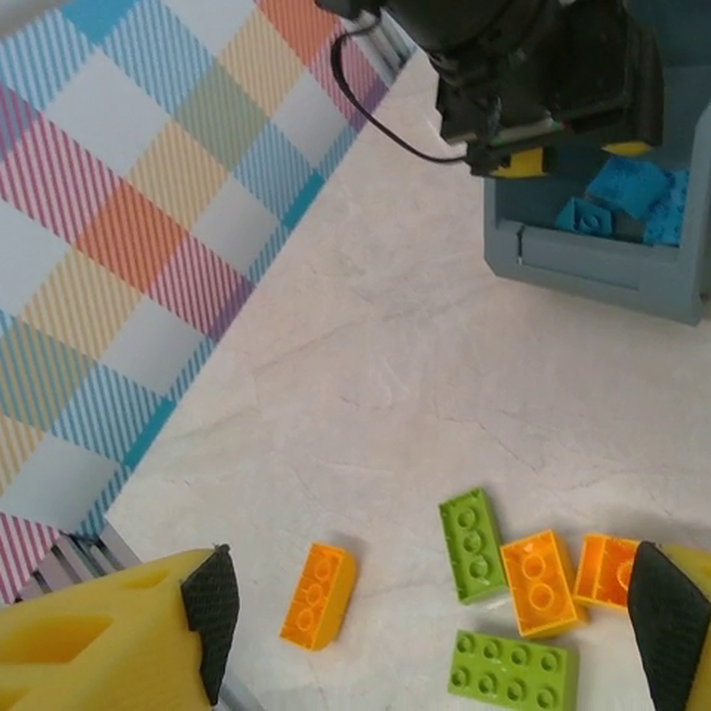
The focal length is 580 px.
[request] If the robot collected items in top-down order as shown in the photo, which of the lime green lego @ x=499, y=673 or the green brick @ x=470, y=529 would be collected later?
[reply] The lime green lego
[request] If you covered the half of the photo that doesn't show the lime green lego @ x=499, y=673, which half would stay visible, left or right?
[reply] Right
